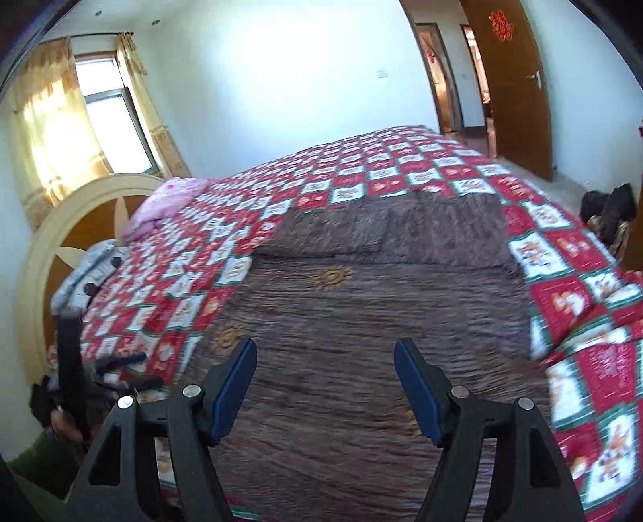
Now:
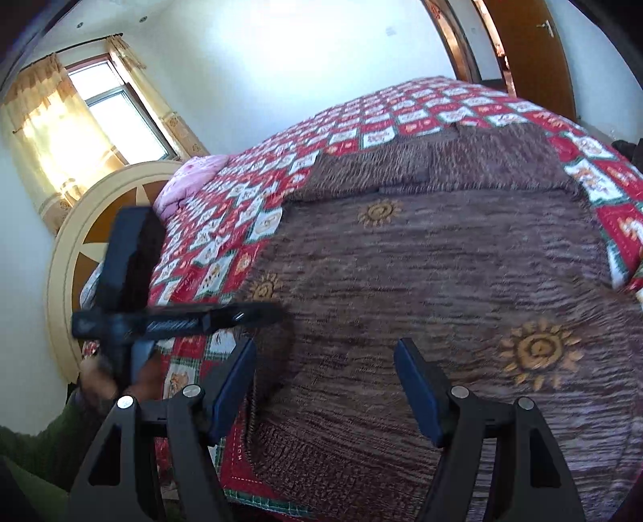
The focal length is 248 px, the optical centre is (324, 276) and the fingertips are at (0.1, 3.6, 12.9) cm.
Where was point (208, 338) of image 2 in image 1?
[177, 370]
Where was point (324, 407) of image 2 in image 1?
[269, 437]
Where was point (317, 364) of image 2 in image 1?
[266, 403]
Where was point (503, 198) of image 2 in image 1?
[442, 274]
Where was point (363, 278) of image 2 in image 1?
[309, 338]
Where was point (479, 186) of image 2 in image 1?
[423, 261]
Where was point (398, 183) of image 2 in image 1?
[352, 251]
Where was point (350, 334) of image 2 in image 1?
[294, 382]
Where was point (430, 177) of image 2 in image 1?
[382, 248]
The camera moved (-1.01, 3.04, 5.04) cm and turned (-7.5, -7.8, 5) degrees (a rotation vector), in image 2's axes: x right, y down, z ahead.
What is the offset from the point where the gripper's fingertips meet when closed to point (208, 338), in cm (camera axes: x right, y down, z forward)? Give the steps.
Same point in image 1: (177, 370)
Lens distortion: too large to triangulate
Depth ≈ 28.1 cm
Right of the camera ≈ -14.7 cm
Down from the camera ≈ 7.9 cm
Offset = (right, down, depth) - fingertips = (-14.7, 7.9, 28.1) - (0.1, 3.6, 12.9) = (-14.8, 4.3, 15.2) cm
Would the fingertips close on that exact spot? no
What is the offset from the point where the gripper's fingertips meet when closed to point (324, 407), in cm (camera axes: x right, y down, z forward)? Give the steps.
Same point in image 1: (269, 437)
Lens distortion: too large to triangulate
Depth ≈ 16.0 cm
Right of the camera ≈ 0.0 cm
Down from the camera ≈ 9.5 cm
Offset = (right, down, depth) - fingertips = (0.0, 9.5, 16.0) - (0.1, 3.6, 12.9) = (-0.1, 5.9, 3.1) cm
Would the fingertips close on that exact spot? no
